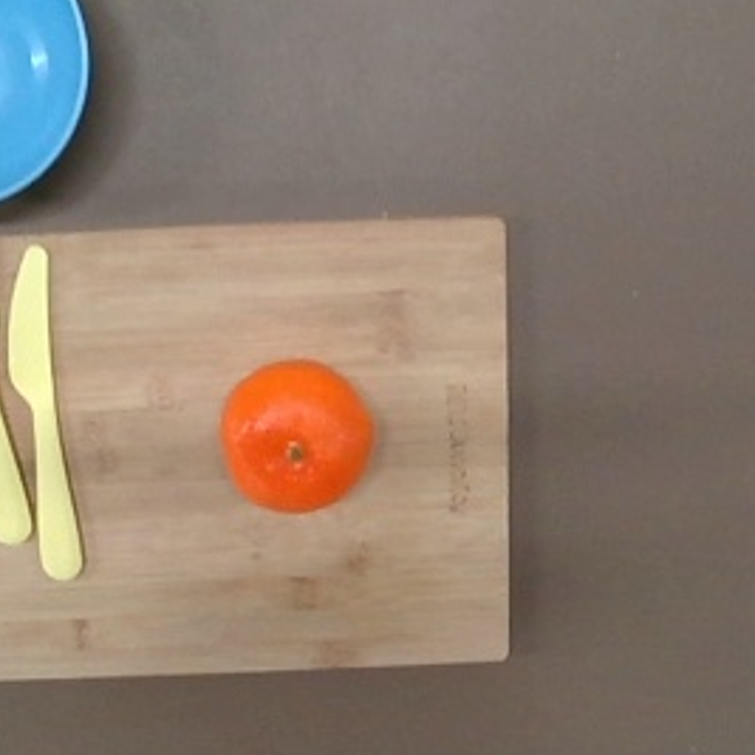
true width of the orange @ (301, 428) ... 0.07 metres.
